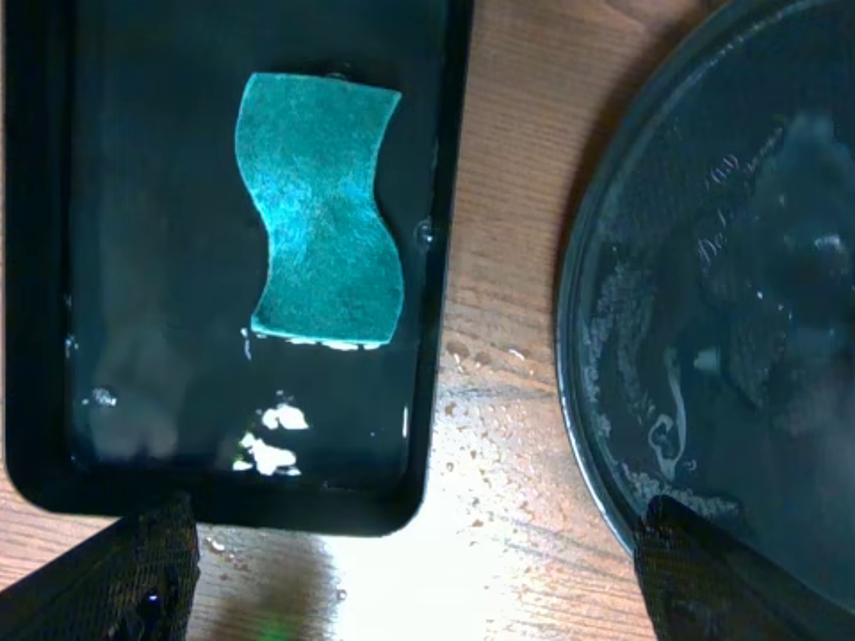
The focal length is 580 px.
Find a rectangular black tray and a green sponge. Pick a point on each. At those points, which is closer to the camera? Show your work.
Rectangular black tray: pixel (134, 228), depth ≈ 27.6 cm
Green sponge: pixel (312, 118), depth ≈ 24.5 cm
Comparison: 24.5 < 27.6
Closer to the camera: green sponge
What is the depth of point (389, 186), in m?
0.278
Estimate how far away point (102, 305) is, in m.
0.281
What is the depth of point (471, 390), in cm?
29.8
